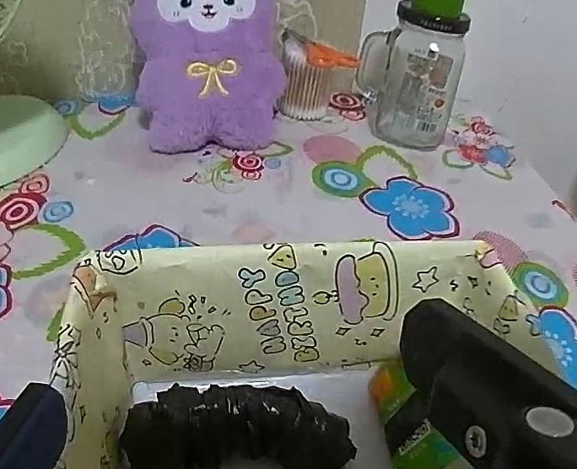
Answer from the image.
What is the depth value of the surface at (469, 189), in centimeters?
Answer:
I'd say 47.0 cm.
Let me know the depth of the surface at (174, 21). Report lengths in centimeters.
Answer:
Close to 43.2 cm.
How far off is the black crumpled roll at (236, 436) from whoever took this picture, in centimeters?
Answer:
It's about 21.3 cm away.
Which one is less deep in the scene, the surface at (369, 465) or the surface at (44, 48)?
Answer:
The closer one is the surface at (369, 465).
Which one is more in the foreground, the surface at (358, 261) or the surface at (98, 467)?
Answer:
I'd say the surface at (98, 467).
Tell me the distance from the viewpoint to the surface at (234, 430). Report lengths in centimeters.
Answer:
21.2 cm.
